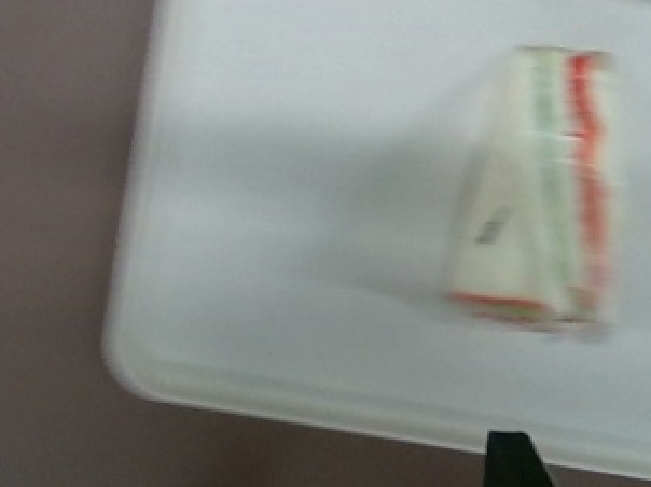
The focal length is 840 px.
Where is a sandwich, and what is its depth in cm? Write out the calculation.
Position in the image: (544, 195)
Endpoints: (518, 317), (578, 52)
Apparent size = √((578 − 518)² + (317 − 52)²) = 272 px
Actual size ≈ 14.5 cm
Distance = focal length × actual size ÷ apparent size = 840 × 14.5 ÷ 272 = 44.8 cm
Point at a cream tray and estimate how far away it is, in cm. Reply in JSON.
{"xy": [302, 121], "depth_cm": 42.8}
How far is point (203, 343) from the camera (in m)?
0.45
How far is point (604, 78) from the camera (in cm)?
42.8
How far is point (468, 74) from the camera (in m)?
0.43
